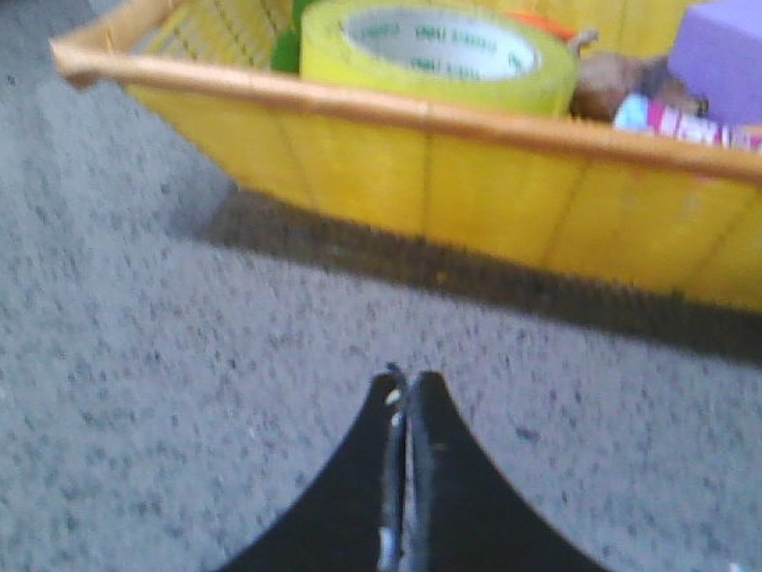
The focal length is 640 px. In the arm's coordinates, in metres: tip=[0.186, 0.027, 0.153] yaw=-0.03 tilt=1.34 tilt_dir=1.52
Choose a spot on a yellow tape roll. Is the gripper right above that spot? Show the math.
Yellow tape roll: pixel (468, 57)
Spot straight below the gripper: (392, 565)
Gap right in the image ~ 0.033 m
Gap up in the image ~ 0.217 m
Image right, in the arm's axes = (cos(yaw), sin(yaw)) = (cos(-0.03), sin(-0.03)) = (1.000, -0.030)
Image up, in the arm's axes = (-sin(yaw), cos(yaw)) = (0.030, 1.000)
Move = gap right * image right + gap up * image up = 0.033 * (1.000, -0.030) + 0.217 * (0.030, 1.000) = (0.040, 0.216) m
New position = tip + move = (0.186, 0.027) + (0.040, 0.216) = (0.226, 0.243) m
Length of the move = sqrt(0.040**2 + 0.216**2) = 0.220 m
Lined up (within 0.02 m)? 0.220 >= 0.02, so no
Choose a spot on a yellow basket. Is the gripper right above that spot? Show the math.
Yellow basket: pixel (712, 224)
Spot straight below the gripper: (392, 565)
Gap right in the image ~ 0.087 m
Gap up in the image ~ 0.074 m
Image right, in the arm's axes = (cos(yaw), sin(yaw)) = (cos(-0.03), sin(-0.03)) = (1.000, -0.030)
Image up, in the arm's axes = (-sin(yaw), cos(yaw)) = (0.030, 1.000)
Move = gap right * image right + gap up * image up = 0.087 * (1.000, -0.030) + 0.074 * (0.030, 1.000) = (0.089, 0.071) m
New position = tip + move = (0.186, 0.027) + (0.089, 0.071) = (0.275, 0.098) m
Length of the move = sqrt(0.089**2 + 0.071**2) = 0.114 m
Lined up (within 0.02 m)? 0.114 >= 0.02, so no
